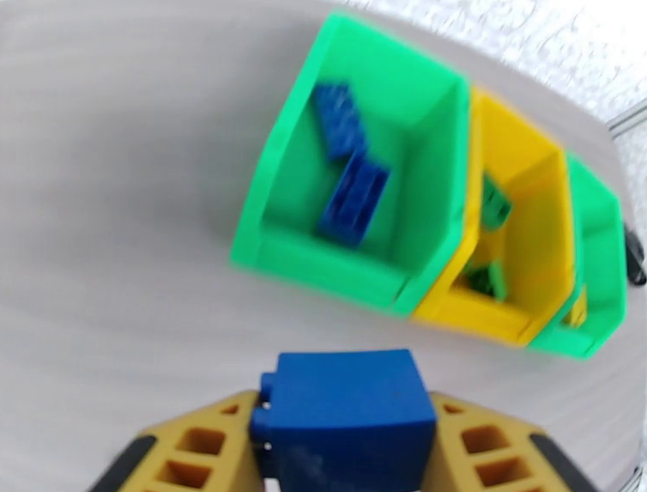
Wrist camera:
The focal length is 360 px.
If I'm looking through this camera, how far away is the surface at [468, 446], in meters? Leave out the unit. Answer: 0.064
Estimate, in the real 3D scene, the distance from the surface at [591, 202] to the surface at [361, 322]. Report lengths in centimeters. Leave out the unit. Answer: 29.2
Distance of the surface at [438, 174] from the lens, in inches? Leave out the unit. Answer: 9.0
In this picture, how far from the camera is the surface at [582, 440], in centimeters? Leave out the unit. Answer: 29.9
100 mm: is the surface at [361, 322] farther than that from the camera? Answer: yes
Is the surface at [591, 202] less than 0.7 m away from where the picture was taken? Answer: yes
